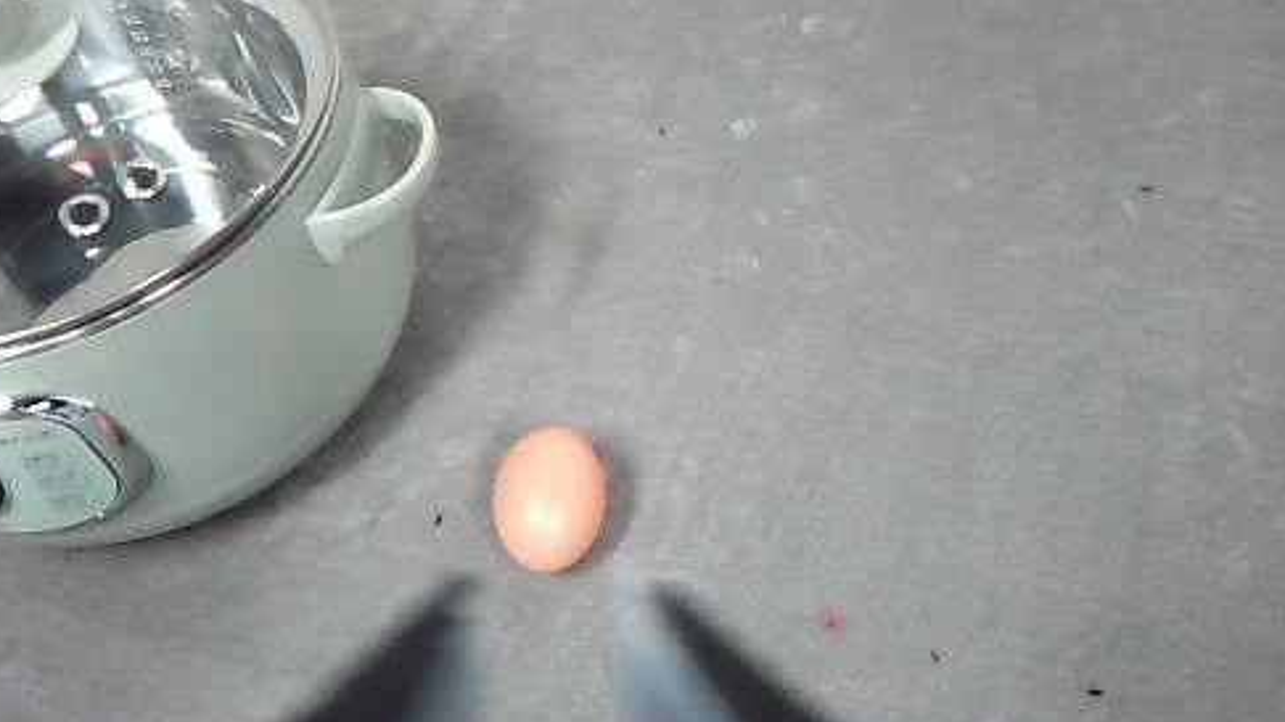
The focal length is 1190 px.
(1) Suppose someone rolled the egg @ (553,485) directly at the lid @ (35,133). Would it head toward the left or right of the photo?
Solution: left
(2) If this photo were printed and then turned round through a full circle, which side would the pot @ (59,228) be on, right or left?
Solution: left
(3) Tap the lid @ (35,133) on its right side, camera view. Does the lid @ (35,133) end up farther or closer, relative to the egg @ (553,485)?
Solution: farther
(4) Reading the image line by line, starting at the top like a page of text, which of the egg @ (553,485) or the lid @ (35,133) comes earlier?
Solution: the lid
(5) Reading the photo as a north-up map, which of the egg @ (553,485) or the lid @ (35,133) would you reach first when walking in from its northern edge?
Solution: the lid
